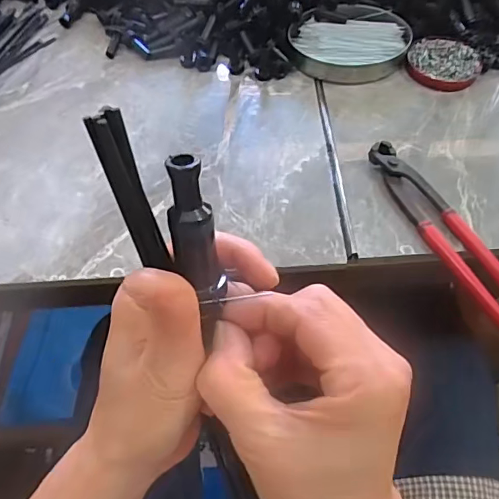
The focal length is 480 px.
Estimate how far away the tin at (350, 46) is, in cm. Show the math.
Edge pixels: (287, 39), (412, 39)
True span ~ 14.1 cm
Span in the image = 412 - 287 = 125 px
Depth = focal length * true span / span in the image = 480 * 14.1 / 125 = 54.1 cm
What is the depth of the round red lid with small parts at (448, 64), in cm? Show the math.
Edge pixels: (405, 65), (482, 66)
True span ~ 8.5 cm
Span in the image = sqrt((482 - 405)**2 + (66 - 65)**2) = 77 px
Depth = focal length * true span / span in the image = 480 * 8.5 / 77 = 53.0 cm
